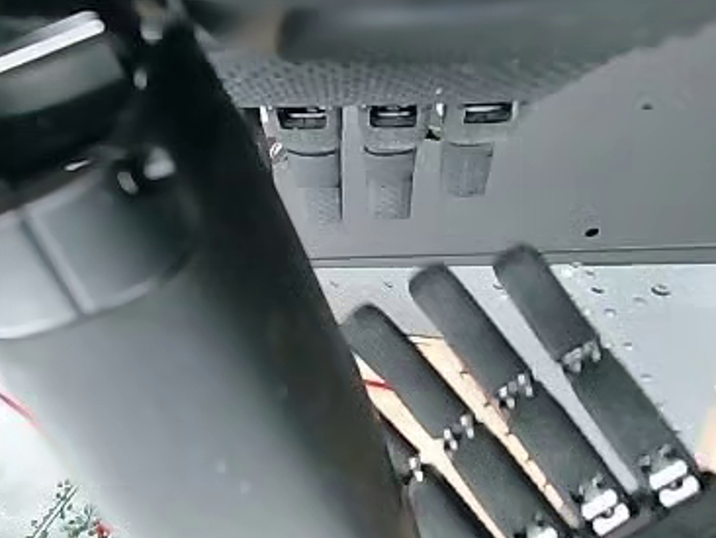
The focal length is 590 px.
What is the true 3D distance from the surface at (x=619, y=71) to the surface at (x=656, y=304)?

Around 26.3cm.

What is the true 3D distance from the surface at (x=274, y=482) to the surface at (x=106, y=515)?

Around 1.9cm.

What is the true 3D distance from the surface at (x=454, y=331) to the surface at (x=681, y=470)?

Around 8.3cm.

depth of the surface at (x=572, y=448)

19.4cm, roughly.

Range to the surface at (x=106, y=515)?

The depth is 6.3cm.

